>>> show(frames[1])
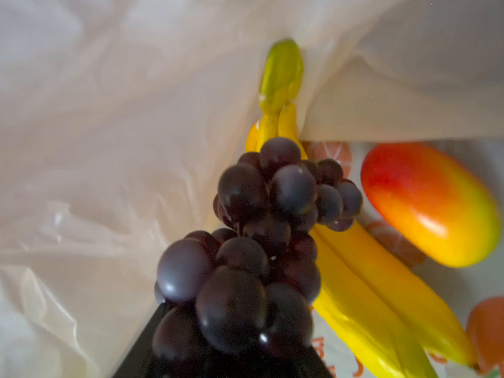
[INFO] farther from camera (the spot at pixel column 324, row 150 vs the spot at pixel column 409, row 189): spot at pixel column 324, row 150
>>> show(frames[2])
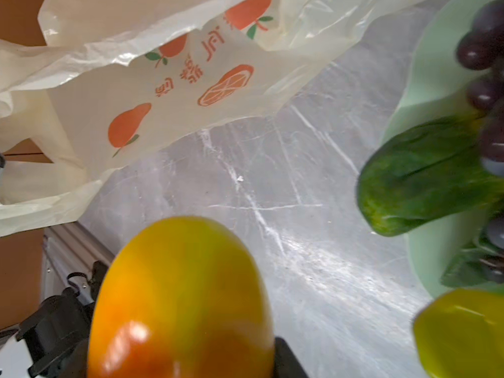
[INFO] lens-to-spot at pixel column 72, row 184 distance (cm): 23.6
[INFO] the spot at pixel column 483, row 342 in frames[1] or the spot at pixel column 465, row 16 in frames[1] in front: spot at pixel column 483, row 342 in frames[1]
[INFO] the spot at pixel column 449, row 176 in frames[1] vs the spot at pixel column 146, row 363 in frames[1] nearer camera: spot at pixel column 146, row 363 in frames[1]
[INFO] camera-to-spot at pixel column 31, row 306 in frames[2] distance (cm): 70.9
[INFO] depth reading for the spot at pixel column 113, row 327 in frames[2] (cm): 7.1
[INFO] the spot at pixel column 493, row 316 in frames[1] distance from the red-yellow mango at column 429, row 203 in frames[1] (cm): 6.3
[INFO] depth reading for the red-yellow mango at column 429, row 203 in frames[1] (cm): 14.6
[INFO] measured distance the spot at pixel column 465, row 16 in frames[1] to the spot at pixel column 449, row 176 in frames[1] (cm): 9.9
